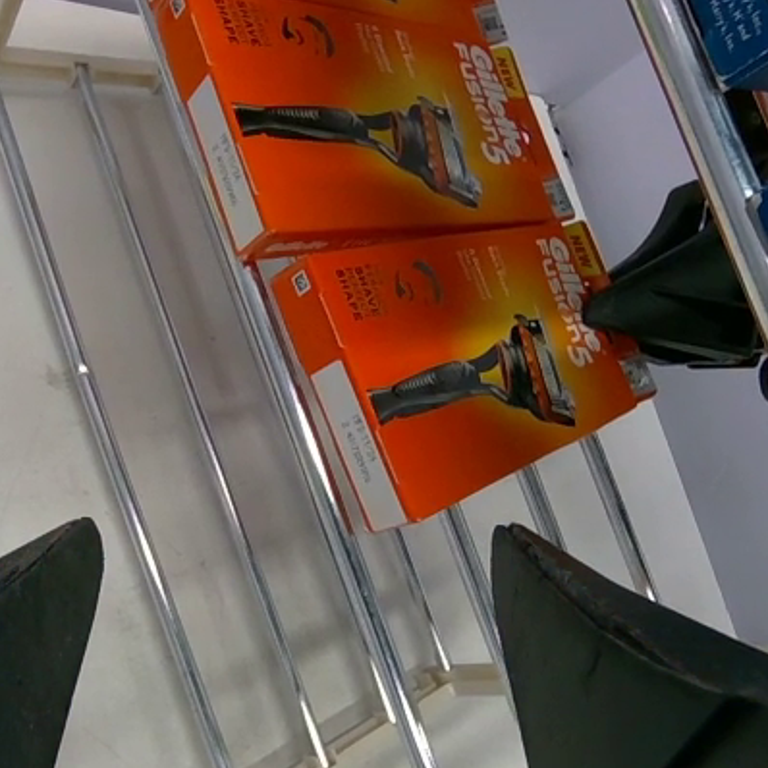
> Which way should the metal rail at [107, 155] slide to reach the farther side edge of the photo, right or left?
right
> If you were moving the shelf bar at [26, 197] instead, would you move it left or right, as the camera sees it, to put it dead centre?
right
